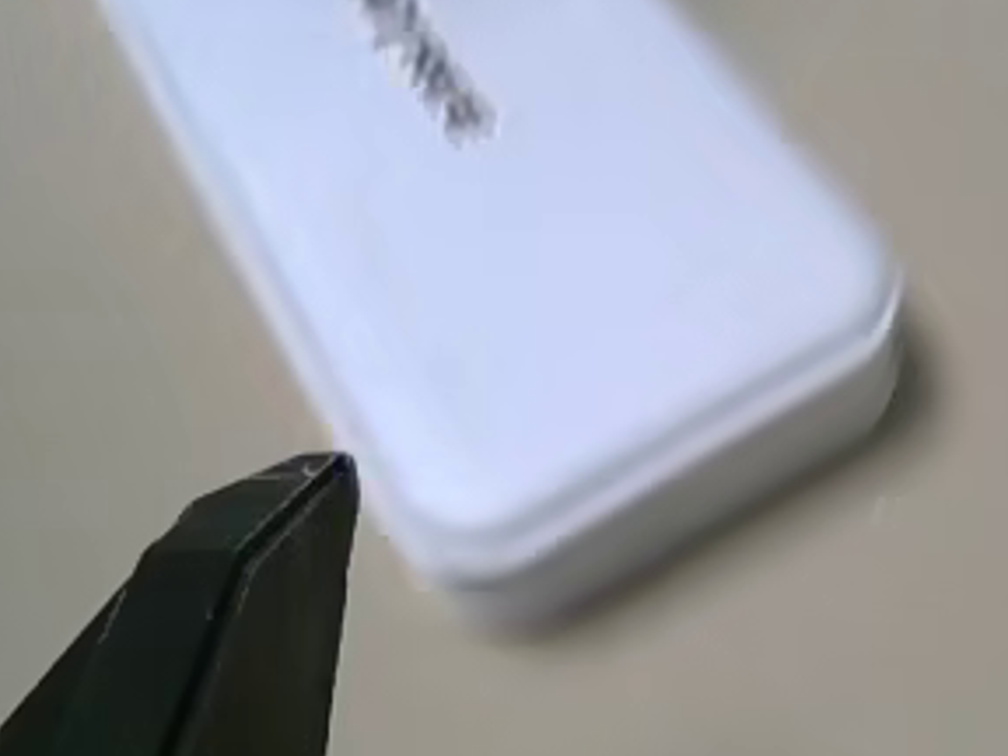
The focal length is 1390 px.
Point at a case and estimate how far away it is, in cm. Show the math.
Pixel: (477, 180)
Opposite edges: (235, 265), (687, 18)
Span in pixels = √((687 - 235)² + (265 - 18)²) = 515 px
True span ≈ 8.9 cm
Depth = focal length · true span / span in pixels = 1390 · 8.9 / 515 = 24.0 cm
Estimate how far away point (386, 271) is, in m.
0.222
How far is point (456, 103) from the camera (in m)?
0.236
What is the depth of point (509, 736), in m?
0.201
